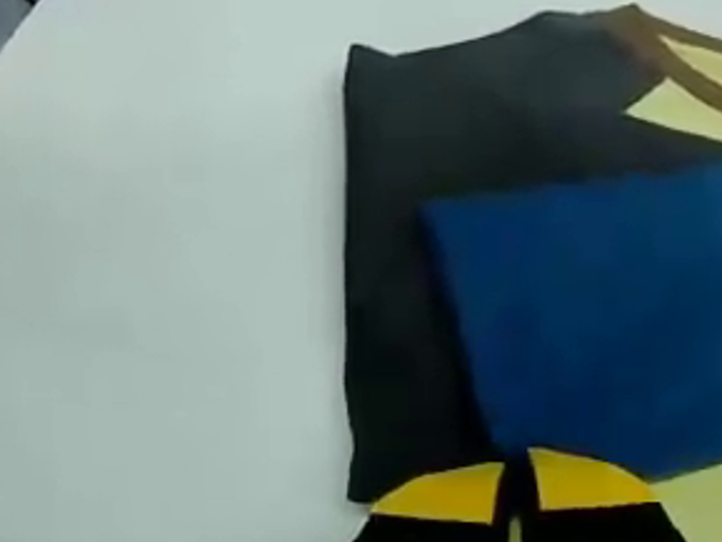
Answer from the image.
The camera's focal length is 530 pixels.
- If you measured straight from the garment @ (688, 248) to the point at (370, 71) with a ruler, what would you get?
- Somewhere around 12.3 centimeters.
- What distance is the garment @ (688, 248) from the camera at?
- 13.7 centimeters from the camera.
- I want the one farther from the camera, the point at (413, 395) or the point at (550, 13).
- The point at (550, 13) is further away.
- Tell me the distance between the point at (291, 410) and the point at (413, 395).
- Around 3.3 centimeters.
- How far is it from the point at (223, 261) over to the point at (685, 151)?
- Looks like 16.3 centimeters.
- How far into the scene is the point at (370, 71), counting from the camera?
- 18.0 centimeters or so.
- Depth reading at the point at (223, 261)?
- That's 16.0 centimeters.
